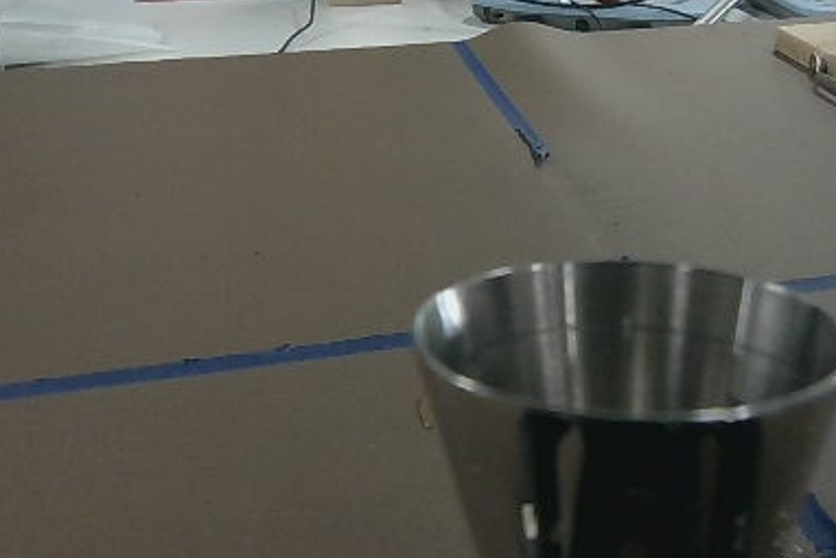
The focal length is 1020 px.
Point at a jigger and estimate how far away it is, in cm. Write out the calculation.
Pixel: (666, 521)
Opposite edges: (447, 457), (815, 457)
Size in the image = 815 − 447 = 368 px
Actual size ≈ 6.2 cm
Depth = focal length × actual size ÷ size in the image = 1020 × 6.2 ÷ 368 = 17.2 cm
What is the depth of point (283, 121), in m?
0.581
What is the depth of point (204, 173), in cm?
50.8
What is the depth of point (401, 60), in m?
0.696
